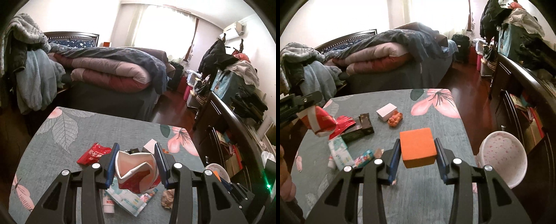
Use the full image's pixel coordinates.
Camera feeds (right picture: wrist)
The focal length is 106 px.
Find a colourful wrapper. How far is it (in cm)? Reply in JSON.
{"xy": [364, 158], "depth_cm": 18.1}
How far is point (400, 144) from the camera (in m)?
0.104
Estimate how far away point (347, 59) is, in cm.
62.1
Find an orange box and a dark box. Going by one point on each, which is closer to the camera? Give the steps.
Orange box: at (418, 148), depth: about 9.8 cm
Dark box: at (361, 128), depth: about 22.2 cm
Depths: 9.8 < 22.2
Closer: orange box
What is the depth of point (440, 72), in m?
1.093
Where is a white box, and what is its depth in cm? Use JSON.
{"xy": [387, 112], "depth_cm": 26.6}
